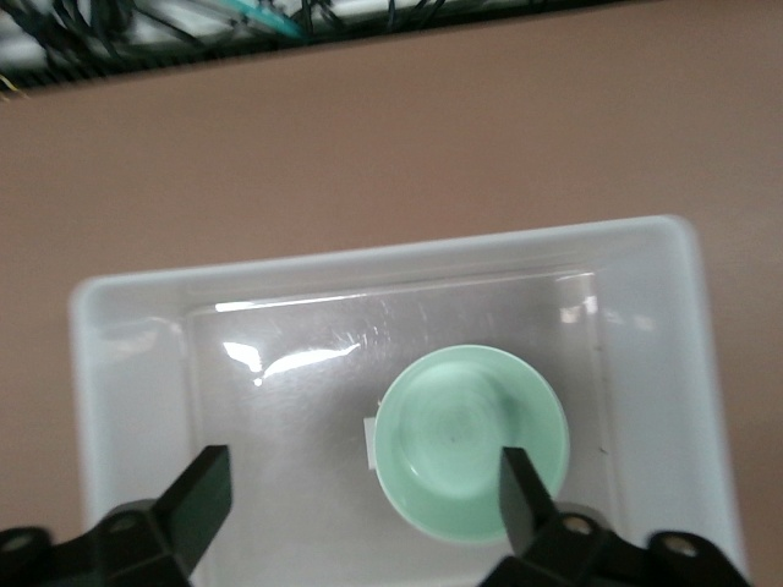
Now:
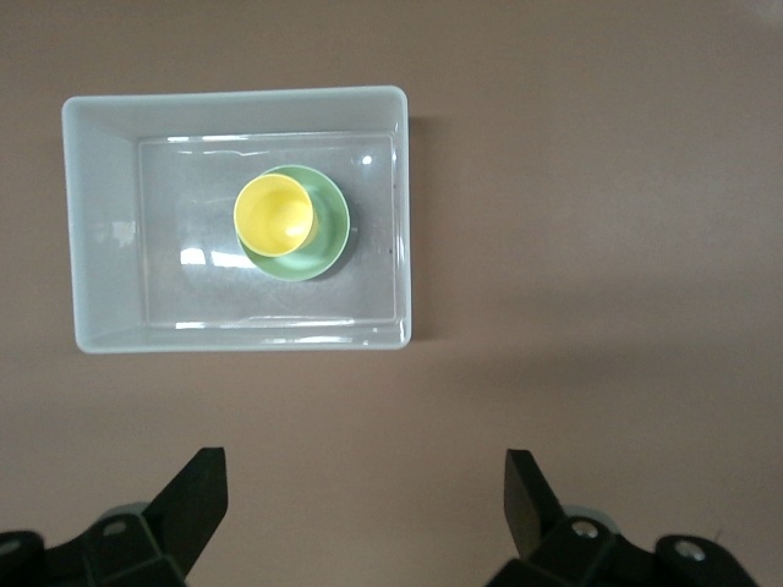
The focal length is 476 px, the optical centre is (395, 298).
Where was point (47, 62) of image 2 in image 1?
[41, 205]
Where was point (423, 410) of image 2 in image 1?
out of view
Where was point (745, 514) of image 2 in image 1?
out of view
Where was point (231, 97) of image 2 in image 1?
[376, 255]
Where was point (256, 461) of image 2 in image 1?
out of view
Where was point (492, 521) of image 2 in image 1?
out of view
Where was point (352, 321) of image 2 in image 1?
hidden
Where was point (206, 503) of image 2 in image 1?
on the gripper
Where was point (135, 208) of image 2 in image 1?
[182, 418]
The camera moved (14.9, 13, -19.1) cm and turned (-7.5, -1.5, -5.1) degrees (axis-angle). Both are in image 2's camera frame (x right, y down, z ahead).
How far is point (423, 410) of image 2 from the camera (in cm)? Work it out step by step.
Match in image 1: out of view, so can't triangulate
Estimated depth ~ 54.5 cm
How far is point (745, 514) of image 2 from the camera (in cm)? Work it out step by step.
Match in image 1: out of view, so can't triangulate
Estimated depth ~ 54.7 cm
